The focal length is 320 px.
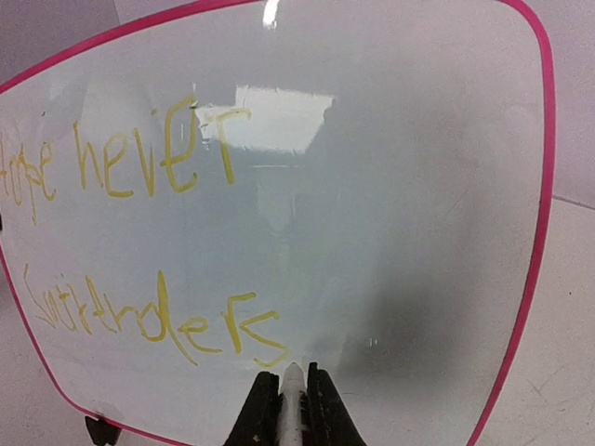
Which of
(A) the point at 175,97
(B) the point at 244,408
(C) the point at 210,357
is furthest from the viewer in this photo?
(C) the point at 210,357

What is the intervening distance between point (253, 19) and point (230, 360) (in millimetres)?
172

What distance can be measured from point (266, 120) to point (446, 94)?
0.245 ft

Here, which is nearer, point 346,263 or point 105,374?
point 346,263

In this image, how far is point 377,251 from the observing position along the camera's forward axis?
0.441 feet

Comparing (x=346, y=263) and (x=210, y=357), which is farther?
(x=210, y=357)

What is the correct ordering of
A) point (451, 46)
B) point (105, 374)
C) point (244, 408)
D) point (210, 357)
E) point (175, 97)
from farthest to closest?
point (105, 374) → point (210, 357) → point (175, 97) → point (451, 46) → point (244, 408)

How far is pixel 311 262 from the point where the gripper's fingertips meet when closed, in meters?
0.06

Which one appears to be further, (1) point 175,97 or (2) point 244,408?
(1) point 175,97

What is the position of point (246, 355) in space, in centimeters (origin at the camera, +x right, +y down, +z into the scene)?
(-2.4, 7.2, 16.4)

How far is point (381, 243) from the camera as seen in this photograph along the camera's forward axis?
133 millimetres

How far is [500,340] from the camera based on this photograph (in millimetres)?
136

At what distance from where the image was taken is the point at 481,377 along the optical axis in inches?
5.63

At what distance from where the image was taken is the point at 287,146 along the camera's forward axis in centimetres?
12.8

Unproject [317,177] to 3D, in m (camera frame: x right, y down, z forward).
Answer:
(0.011, -0.019, 0.130)

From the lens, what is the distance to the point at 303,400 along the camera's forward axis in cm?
7.9

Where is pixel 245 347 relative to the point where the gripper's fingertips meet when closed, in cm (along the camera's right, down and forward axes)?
(-2.6, 1.5, 6.8)

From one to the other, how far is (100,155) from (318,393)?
0.491 ft

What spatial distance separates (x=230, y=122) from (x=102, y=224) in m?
0.09

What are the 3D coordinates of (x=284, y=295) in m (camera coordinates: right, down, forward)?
(-0.003, 0.034, 0.148)

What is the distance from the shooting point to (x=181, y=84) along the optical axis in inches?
5.01

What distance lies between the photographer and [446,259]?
0.13m

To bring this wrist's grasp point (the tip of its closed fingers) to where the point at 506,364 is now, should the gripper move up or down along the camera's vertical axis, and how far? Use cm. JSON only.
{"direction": "down", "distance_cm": 2.7}

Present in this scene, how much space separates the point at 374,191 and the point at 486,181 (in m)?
0.05

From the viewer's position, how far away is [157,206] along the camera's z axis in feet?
0.48

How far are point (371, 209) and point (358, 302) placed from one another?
1.75 inches

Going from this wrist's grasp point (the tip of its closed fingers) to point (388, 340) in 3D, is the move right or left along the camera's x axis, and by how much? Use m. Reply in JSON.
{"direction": "right", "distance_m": 0.046}
